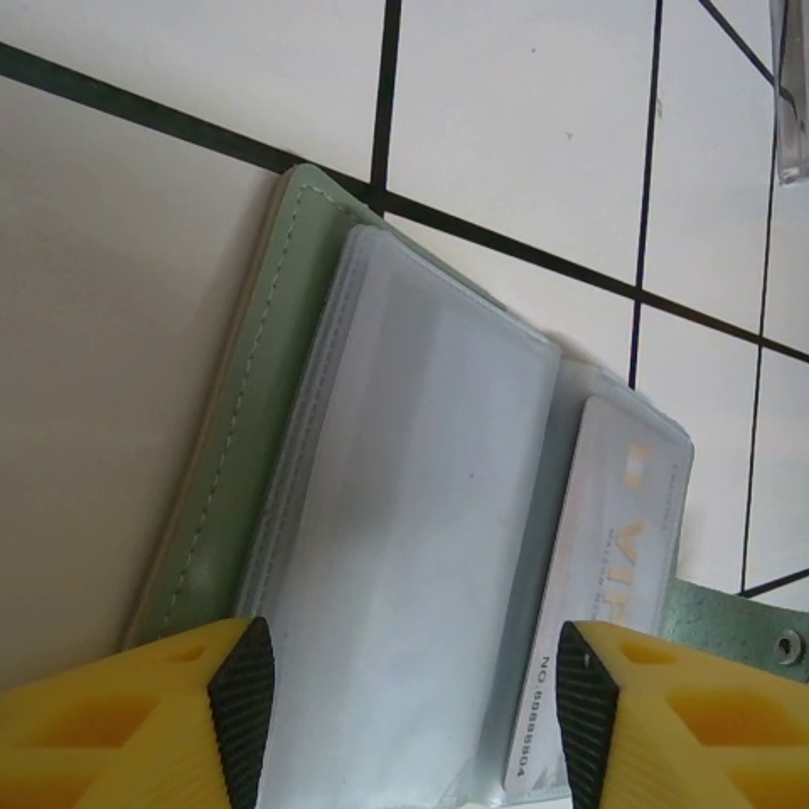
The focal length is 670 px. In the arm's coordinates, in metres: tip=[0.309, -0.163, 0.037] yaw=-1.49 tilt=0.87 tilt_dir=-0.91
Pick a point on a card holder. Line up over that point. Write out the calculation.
Card holder: pixel (231, 420)
Spot straight below the gripper: (327, 617)
Gap right in the image: about -0.014 m
Gap up in the image: about 0.032 m
Image right, in the arm's axes = (cos(yaw), sin(yaw)) = (cos(-1.49), sin(-1.49)) = (0.081, -0.997)
Image up, in the arm's axes = (-sin(yaw), cos(yaw)) = (0.997, 0.081)
Move = gap right * image right + gap up * image up = -0.014 * (0.081, -0.997) + 0.032 * (0.997, 0.081) = (0.031, 0.017) m
Target = tip + move = (0.309, -0.163) + (0.031, 0.017) = (0.340, -0.146) m
Length of the move = sqrt(0.031^2 + 0.017^2) = 0.035 m
Lined up already (within 0.02 m)? 0.035 >= 0.02, so no
